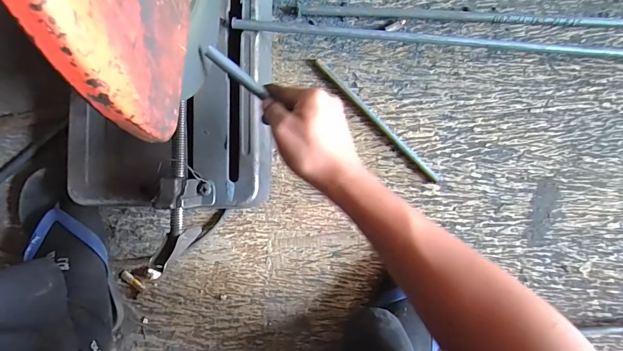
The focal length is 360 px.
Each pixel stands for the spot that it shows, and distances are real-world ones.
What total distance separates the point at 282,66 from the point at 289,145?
0.881ft

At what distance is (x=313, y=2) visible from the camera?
533mm

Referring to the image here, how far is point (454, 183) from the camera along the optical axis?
524 millimetres

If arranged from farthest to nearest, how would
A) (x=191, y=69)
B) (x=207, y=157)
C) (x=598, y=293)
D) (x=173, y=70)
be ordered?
(x=598, y=293) > (x=207, y=157) > (x=191, y=69) > (x=173, y=70)

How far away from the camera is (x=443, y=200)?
52.5 cm

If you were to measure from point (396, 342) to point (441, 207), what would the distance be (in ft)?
0.833

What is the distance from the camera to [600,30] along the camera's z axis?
1.714ft

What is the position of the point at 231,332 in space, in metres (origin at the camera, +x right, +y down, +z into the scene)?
(-0.118, 0.233, 0.525)

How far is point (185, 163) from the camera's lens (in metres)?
0.437

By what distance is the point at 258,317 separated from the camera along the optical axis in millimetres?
525

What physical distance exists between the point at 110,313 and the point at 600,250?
0.702m

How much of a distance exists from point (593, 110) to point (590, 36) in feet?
0.363

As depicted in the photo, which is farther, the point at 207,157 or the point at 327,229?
the point at 327,229

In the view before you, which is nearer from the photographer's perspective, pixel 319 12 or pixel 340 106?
pixel 340 106

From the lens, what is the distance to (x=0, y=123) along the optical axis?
52.0 centimetres

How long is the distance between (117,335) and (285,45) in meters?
0.497

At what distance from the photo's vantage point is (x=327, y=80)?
20.83 inches

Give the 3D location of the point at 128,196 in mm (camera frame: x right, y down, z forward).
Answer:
(-239, 27, 463)

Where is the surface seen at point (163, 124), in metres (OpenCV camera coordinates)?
(-0.094, -0.032, 0.224)

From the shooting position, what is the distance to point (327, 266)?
0.525m

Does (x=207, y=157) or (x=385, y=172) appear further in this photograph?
(x=385, y=172)

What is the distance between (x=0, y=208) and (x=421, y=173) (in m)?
0.630

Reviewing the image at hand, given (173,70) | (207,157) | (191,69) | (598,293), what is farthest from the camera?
(598,293)
